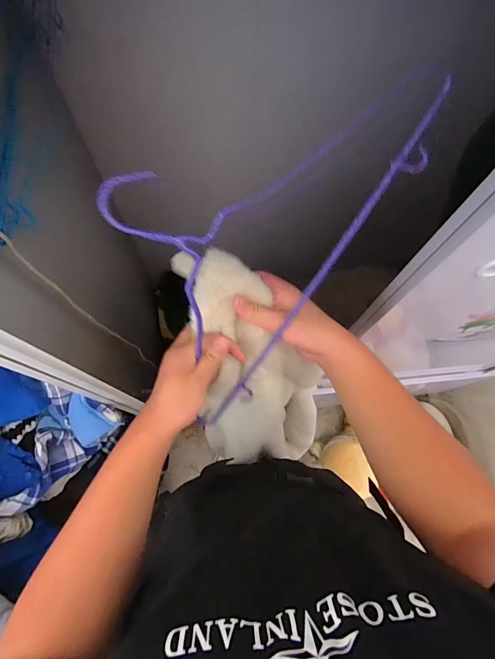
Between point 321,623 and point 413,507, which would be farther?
point 413,507

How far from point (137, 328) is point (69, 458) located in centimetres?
35.5

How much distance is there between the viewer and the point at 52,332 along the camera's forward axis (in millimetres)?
546

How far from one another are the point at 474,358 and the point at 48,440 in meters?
1.301

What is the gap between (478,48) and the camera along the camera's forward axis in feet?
1.730

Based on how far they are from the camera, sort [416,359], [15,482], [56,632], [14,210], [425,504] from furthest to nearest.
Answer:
[416,359], [15,482], [14,210], [425,504], [56,632]

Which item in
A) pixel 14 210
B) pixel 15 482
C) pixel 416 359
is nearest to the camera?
pixel 14 210

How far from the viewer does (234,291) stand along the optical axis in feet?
1.339

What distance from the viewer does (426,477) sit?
1.186 ft

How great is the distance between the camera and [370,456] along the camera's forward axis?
403 millimetres

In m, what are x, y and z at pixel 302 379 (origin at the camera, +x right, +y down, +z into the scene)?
(0.095, 0.087, 0.599)

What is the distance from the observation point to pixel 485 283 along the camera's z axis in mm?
1347

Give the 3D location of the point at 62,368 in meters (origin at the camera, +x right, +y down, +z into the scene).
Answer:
(-0.255, 0.054, 0.474)

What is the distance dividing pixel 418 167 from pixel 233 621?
0.388m

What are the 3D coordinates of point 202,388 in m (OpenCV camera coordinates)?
(-0.051, 0.067, 0.387)

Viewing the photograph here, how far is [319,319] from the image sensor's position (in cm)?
40.8

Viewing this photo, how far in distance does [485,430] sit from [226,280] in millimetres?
1301

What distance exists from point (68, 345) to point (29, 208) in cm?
23.7

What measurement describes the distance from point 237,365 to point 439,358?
1.170m

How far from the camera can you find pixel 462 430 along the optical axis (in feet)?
4.448

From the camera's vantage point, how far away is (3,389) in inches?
25.95

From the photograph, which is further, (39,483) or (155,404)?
(39,483)

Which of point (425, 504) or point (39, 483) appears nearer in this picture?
point (425, 504)
